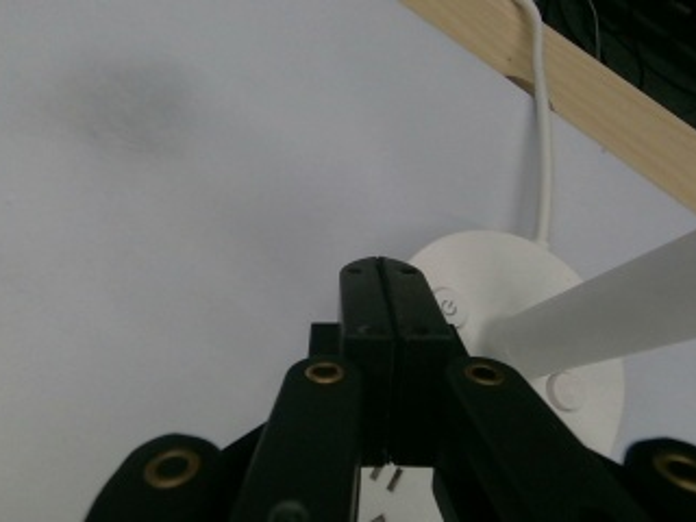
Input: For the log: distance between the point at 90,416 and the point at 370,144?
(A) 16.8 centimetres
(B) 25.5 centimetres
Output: A
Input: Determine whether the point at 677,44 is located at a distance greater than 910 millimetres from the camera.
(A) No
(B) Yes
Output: B
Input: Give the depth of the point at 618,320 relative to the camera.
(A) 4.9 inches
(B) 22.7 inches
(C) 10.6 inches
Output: A
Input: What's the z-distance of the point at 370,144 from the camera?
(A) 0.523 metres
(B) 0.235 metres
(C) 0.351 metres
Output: B
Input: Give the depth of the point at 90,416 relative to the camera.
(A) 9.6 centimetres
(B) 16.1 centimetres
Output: B
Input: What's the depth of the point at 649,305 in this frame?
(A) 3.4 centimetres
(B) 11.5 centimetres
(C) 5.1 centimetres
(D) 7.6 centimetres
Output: B
